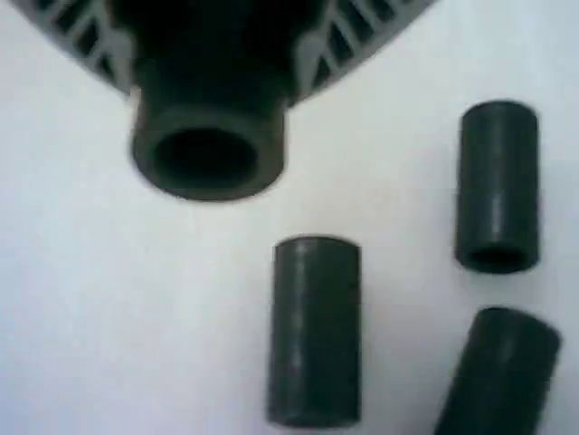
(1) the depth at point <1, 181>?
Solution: Its depth is about 0.216 metres.
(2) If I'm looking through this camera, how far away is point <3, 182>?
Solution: 0.216 metres.
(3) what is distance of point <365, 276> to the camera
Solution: 0.223 metres from the camera.
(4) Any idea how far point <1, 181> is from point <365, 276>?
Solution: About 0.200 metres.
